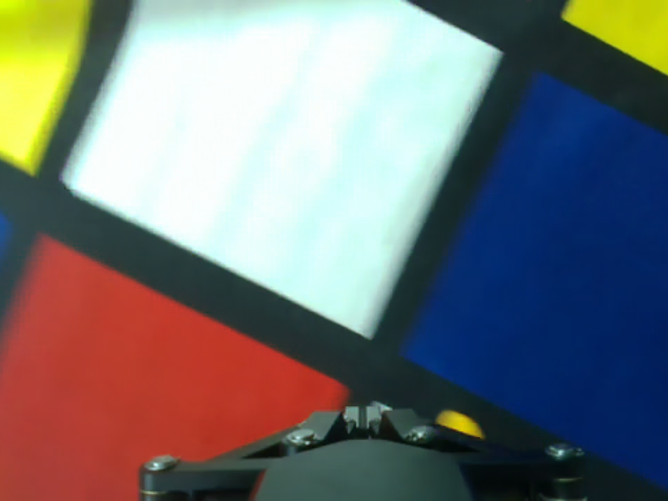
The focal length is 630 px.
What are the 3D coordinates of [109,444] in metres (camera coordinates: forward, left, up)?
(0.334, 0.115, -0.100)

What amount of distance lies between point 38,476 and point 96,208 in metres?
0.143

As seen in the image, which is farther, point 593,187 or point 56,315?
point 56,315

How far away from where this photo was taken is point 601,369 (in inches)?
12.07

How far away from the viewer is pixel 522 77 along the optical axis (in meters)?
0.301

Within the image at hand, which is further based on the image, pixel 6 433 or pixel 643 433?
pixel 6 433

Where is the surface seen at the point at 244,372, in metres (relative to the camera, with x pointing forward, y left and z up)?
(0.325, 0.046, -0.062)

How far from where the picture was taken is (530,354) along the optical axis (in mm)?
310

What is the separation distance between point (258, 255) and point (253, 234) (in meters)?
0.011

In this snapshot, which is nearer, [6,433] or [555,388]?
[555,388]

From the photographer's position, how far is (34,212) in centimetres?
32.9

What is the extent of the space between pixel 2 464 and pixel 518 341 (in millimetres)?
274

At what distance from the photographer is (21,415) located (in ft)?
1.107

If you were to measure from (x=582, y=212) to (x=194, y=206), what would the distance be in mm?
193

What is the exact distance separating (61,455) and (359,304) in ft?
0.569

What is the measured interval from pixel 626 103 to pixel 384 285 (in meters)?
0.148

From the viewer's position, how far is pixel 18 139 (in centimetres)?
32.7

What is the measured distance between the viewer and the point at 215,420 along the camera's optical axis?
32.8 centimetres

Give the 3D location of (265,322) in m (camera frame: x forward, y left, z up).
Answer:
(0.322, 0.035, -0.036)

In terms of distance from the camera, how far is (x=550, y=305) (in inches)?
12.08

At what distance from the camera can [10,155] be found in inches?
12.92
